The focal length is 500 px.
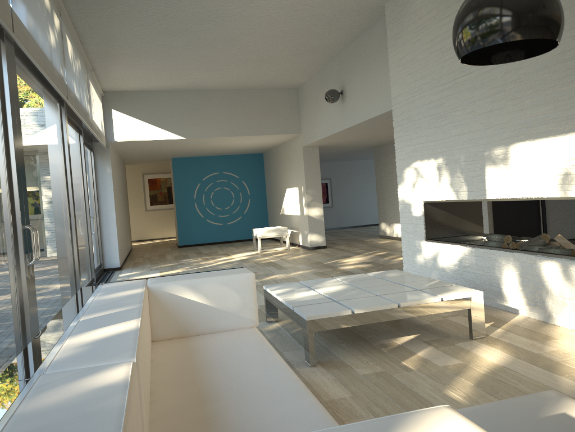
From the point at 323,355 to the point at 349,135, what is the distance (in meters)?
5.42

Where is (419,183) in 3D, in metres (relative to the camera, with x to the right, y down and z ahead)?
(1.34, -0.27, 5.05)

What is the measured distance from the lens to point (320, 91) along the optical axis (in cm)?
817

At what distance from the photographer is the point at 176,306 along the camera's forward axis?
8.01 ft

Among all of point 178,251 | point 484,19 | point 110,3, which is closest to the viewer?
point 484,19

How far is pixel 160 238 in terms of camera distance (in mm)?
15765

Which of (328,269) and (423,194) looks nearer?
(423,194)

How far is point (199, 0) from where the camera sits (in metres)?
4.98

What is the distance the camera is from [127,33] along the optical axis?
576 centimetres

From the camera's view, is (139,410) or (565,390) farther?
(565,390)

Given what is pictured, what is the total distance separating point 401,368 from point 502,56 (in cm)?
191

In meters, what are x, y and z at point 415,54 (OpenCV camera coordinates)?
(1.26, -1.53, 4.93)

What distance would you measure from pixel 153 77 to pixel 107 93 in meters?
1.18

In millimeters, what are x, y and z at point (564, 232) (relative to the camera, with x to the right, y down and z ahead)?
(4237, 343, 7629)

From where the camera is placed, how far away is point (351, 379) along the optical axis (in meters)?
2.72

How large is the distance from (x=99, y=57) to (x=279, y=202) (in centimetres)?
569

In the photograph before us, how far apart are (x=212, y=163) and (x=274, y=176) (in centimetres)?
174

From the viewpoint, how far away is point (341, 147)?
1016cm

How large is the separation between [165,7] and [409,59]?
2543 millimetres

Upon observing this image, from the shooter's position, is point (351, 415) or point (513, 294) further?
point (513, 294)

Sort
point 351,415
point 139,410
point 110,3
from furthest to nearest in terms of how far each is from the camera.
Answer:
point 110,3
point 351,415
point 139,410

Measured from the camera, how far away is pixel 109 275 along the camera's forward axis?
7831mm

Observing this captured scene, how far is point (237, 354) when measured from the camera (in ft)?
6.95
